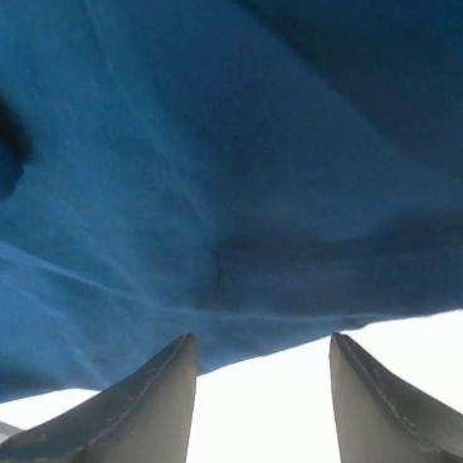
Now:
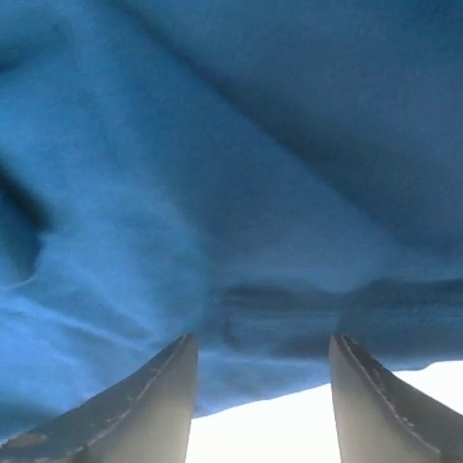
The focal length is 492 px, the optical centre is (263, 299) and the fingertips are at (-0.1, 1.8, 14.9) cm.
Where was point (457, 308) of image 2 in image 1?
out of view
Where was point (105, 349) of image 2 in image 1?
[93, 301]
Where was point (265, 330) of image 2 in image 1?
[264, 286]
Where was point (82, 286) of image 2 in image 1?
[65, 230]
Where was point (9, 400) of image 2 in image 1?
out of view
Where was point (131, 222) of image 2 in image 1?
[117, 145]
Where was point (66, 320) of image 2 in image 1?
[50, 266]
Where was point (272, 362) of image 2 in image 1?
[271, 318]
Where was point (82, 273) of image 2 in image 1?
[65, 213]
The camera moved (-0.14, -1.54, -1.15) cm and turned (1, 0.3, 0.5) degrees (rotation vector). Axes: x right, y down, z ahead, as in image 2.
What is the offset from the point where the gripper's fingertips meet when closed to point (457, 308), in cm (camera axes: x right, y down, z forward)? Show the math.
Match in image 1: out of view, so can't triangulate
Estimated depth ≈ 13.9 cm
Right of the camera = (x - centre x) * depth / focal length = (457 - 263) * 13.9 / 492 = 5.5 cm
Down from the camera = (y - centre y) * depth / focal length = (308 - 299) * 13.9 / 492 = 0.3 cm
From the fingertips = (right, down, depth) - fingertips = (5.5, 0.3, 13.9) - (-0.1, 1.8, 14.9) = (5.6, -1.5, -1.0) cm
If I closed now, would that point be between the fingertips? no
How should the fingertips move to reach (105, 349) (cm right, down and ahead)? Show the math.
Match in image 1: (93, 301)
Lens distortion: small
With the camera's turn undone = (93, 301) rotated by (-1, -0.3, -0.5) degrees = (90, 311)
Shift in y = 311 - 349 = -38 px
Pixels from centre = 311 - 299 = 12 px
Depth = (focal length * move down - pixels from centre * move ahead) / shift = (492 * (-1.54) - 12 * (-1.15)) / (-38) = (-757.68 - (-13.8)) / (-38) = -743.88 / (-38) = 19.6 cm
Right of the camera = (x - centre x) * depth / focal length = (105 - 263) * 19.6 / 492 = -6.3 cm
Down from the camera = (y - centre y) * depth / focal length = (349 - 299) * 19.6 / 492 = 2.0 cm
From the fingertips = (right, down, depth) - fingertips = (-6.3, 2.0, 19.6) - (-0.1, 1.8, 14.9) = (-6.2, 0.2, 4.7) cm
If I closed now, would that point be between the fingertips? no
